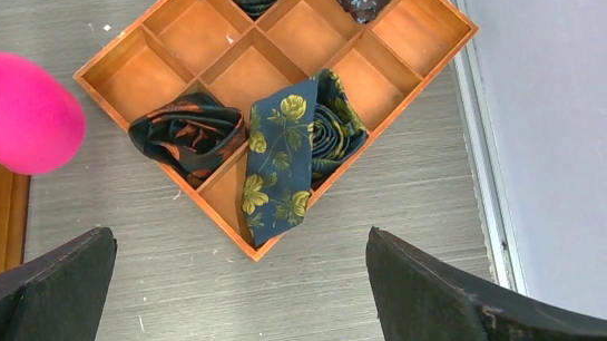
the orange wooden compartment tray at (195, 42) L/R of the jaws: Left.
the orange wooden compartment tray forward offset from the jaw tips along the gripper's pointing direction: 36.0cm.
